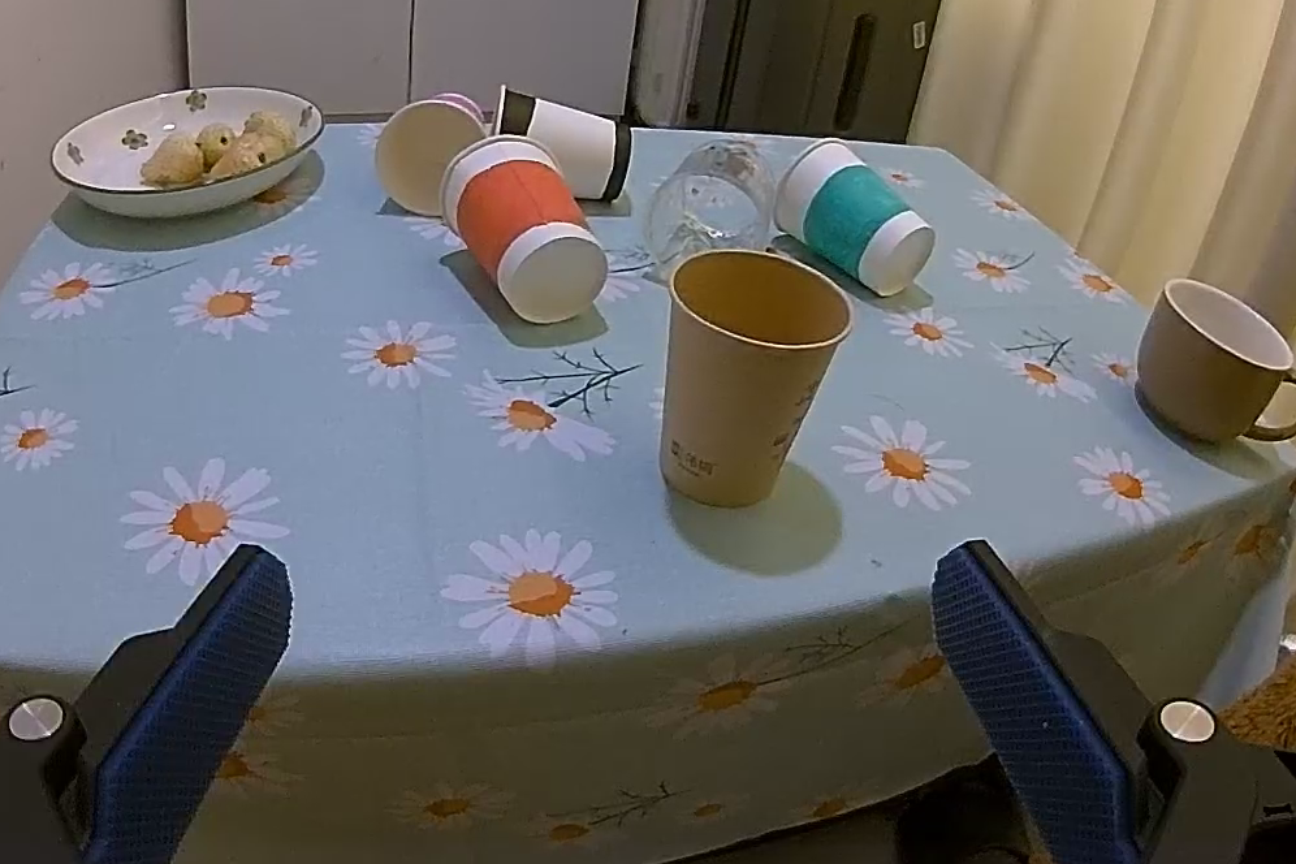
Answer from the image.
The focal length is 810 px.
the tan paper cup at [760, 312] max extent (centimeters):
10.3
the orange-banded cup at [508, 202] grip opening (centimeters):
6.0
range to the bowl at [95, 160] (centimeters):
49.6
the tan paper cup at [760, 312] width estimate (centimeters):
5.7
